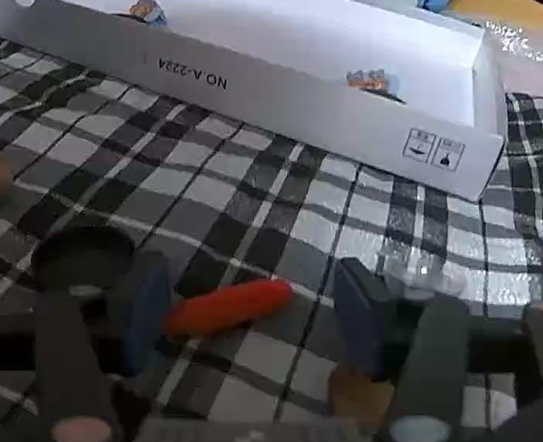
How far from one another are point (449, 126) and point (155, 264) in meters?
0.175

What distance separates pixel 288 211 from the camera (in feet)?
0.738

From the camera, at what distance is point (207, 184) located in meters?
0.227

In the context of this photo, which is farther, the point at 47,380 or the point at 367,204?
the point at 367,204

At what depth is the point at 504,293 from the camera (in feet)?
0.684

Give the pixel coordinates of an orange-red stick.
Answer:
(229, 305)

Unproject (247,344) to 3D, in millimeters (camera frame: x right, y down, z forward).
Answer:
(-7, 37, 173)

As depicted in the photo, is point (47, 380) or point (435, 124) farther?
point (435, 124)

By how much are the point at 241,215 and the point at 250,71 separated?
83 mm

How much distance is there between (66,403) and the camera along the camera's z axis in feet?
0.211

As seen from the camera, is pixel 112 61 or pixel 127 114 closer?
pixel 127 114

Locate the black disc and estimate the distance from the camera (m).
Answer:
(83, 256), 0.177 m

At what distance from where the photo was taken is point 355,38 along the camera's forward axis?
1.384ft

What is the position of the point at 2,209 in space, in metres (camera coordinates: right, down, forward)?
(-0.095, -0.002, 0.191)

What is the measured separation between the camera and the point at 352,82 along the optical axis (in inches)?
12.78

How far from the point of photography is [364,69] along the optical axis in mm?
372

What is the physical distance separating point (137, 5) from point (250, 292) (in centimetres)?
26.3

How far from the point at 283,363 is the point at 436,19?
354 mm

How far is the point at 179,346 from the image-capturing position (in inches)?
6.51

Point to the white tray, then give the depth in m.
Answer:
(260, 79), 0.265 m
